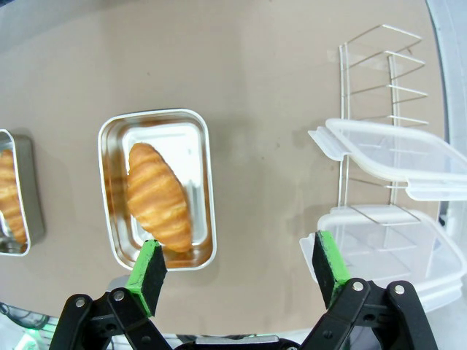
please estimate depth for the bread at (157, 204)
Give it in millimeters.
296 mm
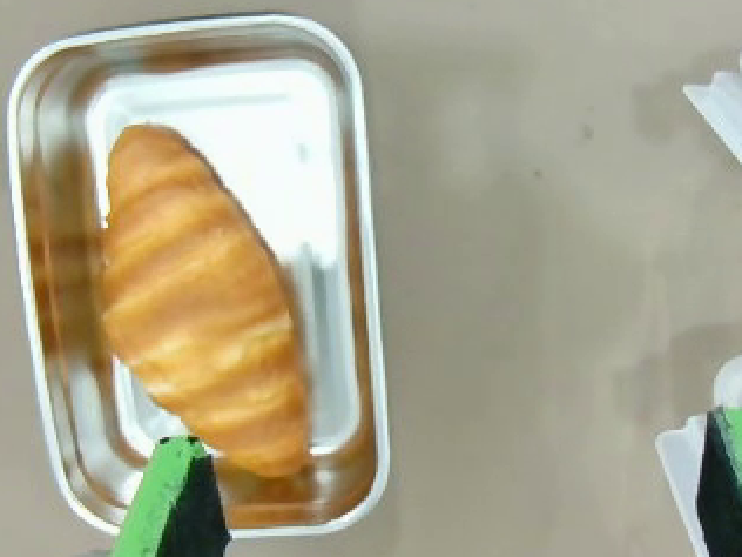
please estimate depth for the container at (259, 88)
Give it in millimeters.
327 mm
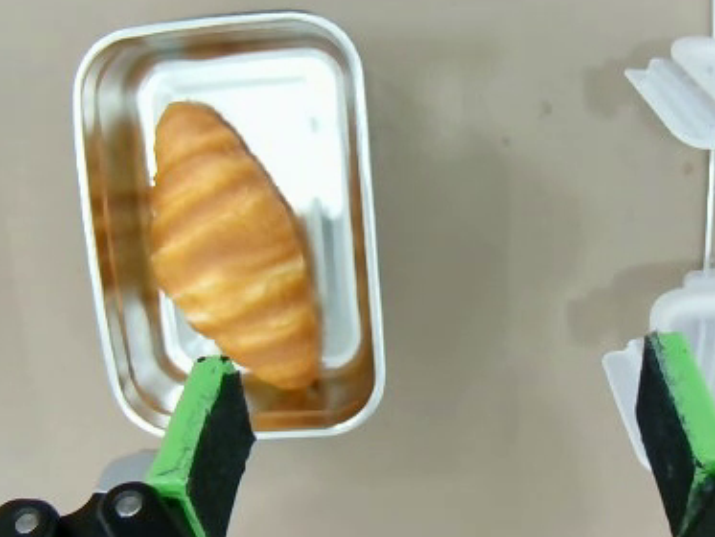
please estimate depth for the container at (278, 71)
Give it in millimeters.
326 mm
